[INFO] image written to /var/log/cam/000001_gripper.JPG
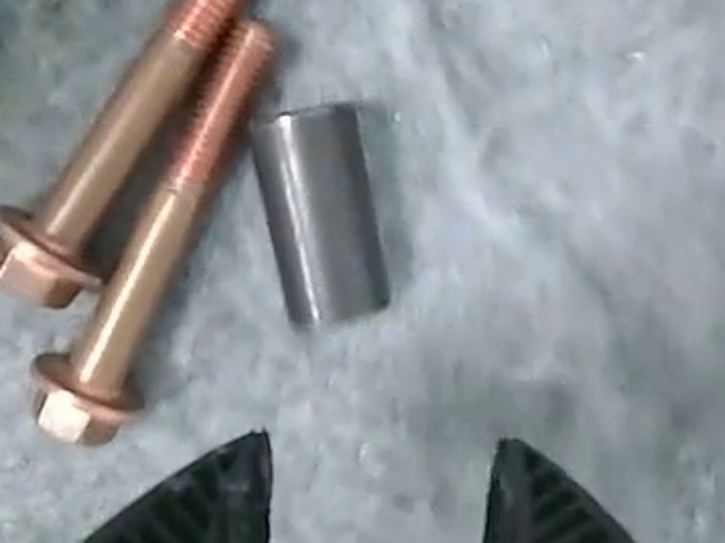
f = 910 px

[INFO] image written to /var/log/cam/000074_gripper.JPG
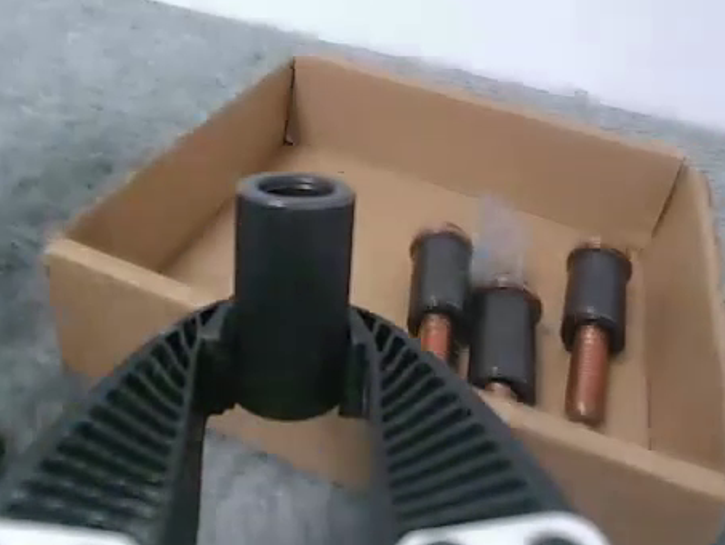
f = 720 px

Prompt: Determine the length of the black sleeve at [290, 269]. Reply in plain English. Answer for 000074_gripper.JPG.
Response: The maximum extent of the black sleeve at [290, 269] is roughly 3.8 cm.

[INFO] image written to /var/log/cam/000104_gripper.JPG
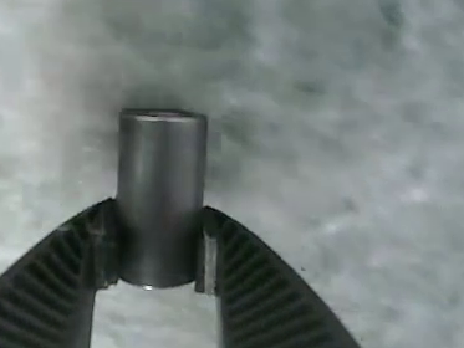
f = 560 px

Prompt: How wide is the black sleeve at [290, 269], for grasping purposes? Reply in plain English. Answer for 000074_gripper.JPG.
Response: The width across the black sleeve at [290, 269] works out to 1.8 cm.

